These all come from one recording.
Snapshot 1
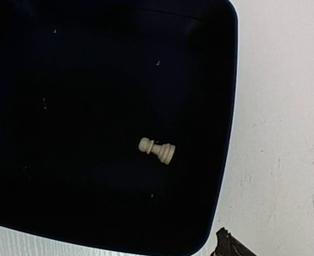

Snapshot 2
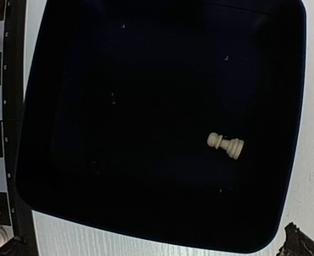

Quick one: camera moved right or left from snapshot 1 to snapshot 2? Left.
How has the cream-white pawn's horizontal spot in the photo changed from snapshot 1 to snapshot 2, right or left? Right.
